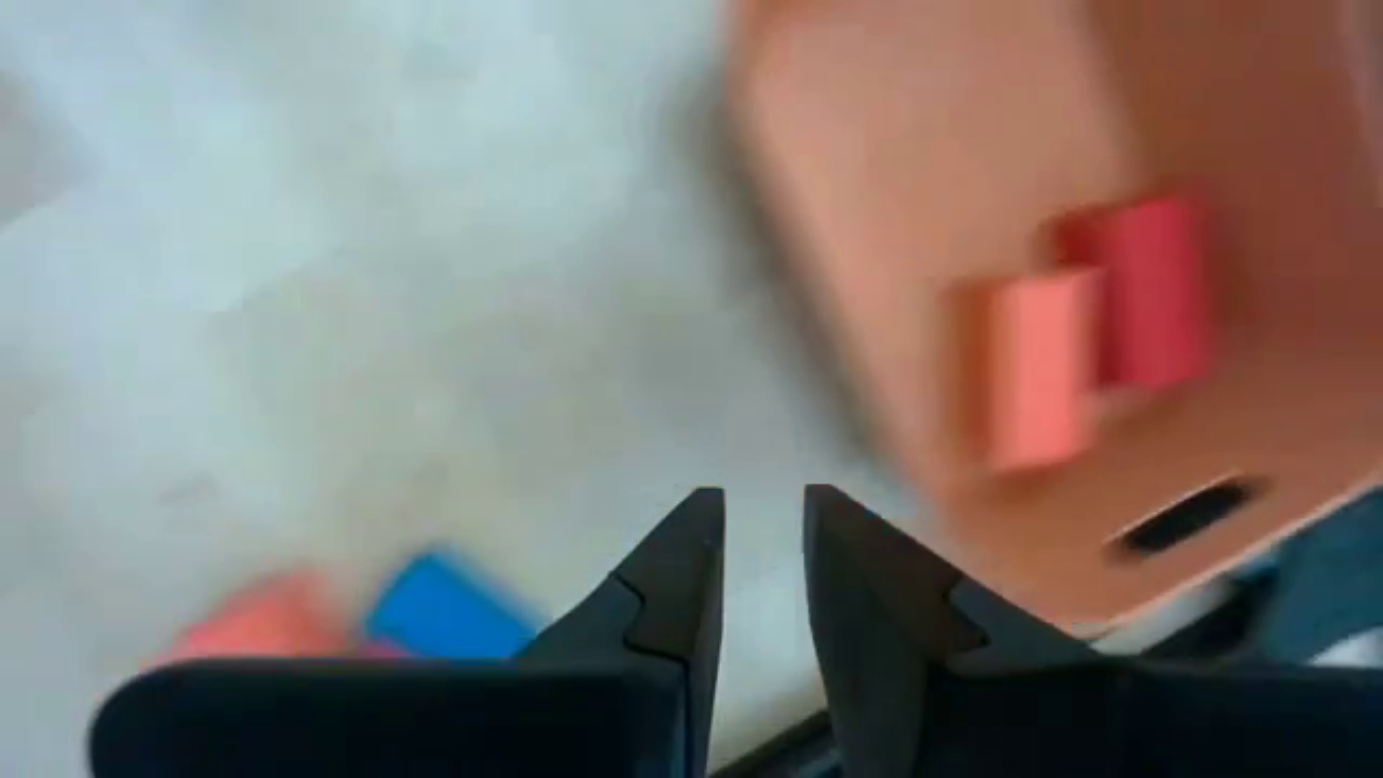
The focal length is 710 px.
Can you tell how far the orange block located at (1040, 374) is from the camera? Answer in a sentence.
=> The orange block located at (1040, 374) is at a depth of 0.221 m.
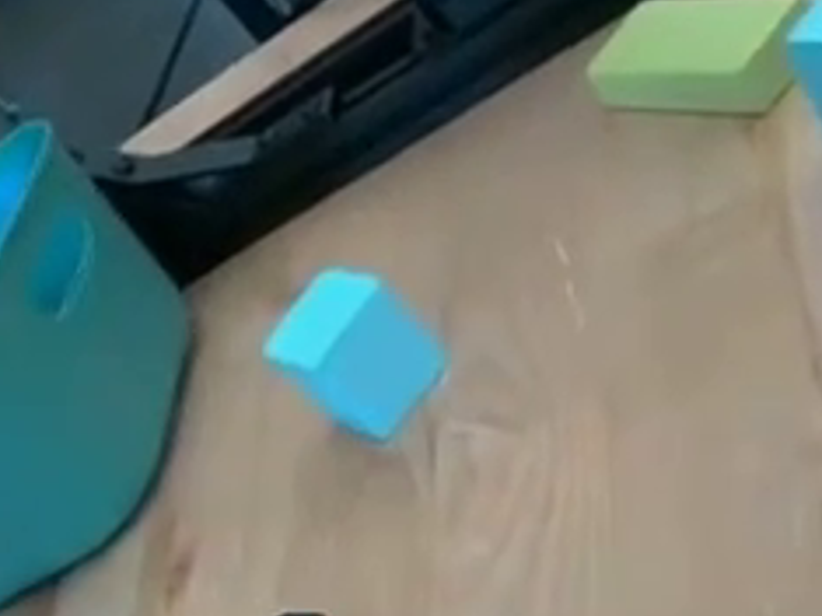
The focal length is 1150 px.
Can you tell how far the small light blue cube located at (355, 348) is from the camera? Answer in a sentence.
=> The small light blue cube located at (355, 348) is at a depth of 0.279 m.
